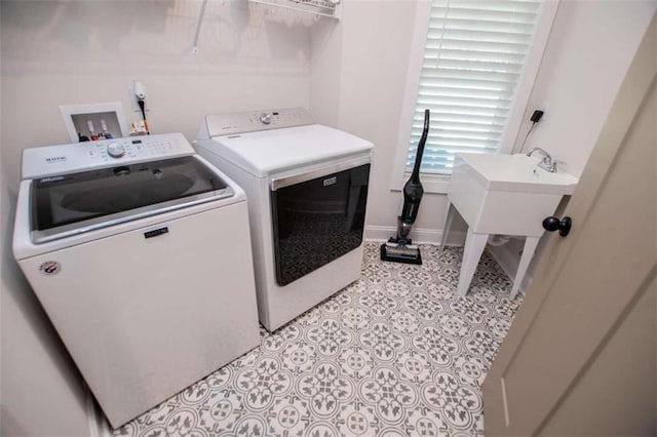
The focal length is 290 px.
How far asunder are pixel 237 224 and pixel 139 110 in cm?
91

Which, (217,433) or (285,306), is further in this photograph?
(285,306)

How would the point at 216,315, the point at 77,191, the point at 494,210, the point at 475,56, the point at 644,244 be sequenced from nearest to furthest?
1. the point at 644,244
2. the point at 77,191
3. the point at 216,315
4. the point at 494,210
5. the point at 475,56

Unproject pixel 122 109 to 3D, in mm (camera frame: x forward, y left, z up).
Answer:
(1433, 1025, 545)

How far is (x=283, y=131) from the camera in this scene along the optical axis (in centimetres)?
165

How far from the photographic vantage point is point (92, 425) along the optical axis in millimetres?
1118

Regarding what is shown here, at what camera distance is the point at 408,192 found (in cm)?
204

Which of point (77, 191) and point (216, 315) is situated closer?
point (77, 191)

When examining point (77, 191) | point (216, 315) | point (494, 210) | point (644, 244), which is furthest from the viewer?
point (494, 210)

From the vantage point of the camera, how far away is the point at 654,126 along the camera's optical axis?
0.61 m

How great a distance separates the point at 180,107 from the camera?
5.30 feet

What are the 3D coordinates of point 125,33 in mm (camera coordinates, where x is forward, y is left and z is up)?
(1359, 958, 876)

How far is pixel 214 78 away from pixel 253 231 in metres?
0.99

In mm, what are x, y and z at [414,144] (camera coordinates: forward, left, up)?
(2113, -630, 547)

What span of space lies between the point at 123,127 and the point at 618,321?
1.98 metres

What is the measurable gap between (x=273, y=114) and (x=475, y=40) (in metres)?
1.34

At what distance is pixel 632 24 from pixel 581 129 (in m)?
0.48

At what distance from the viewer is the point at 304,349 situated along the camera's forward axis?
5.06 feet

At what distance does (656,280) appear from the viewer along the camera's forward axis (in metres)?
0.56

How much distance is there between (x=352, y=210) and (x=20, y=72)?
5.18ft

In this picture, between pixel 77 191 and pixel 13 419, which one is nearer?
pixel 13 419

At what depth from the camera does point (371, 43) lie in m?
1.79

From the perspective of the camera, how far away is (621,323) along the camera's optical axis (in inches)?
24.9
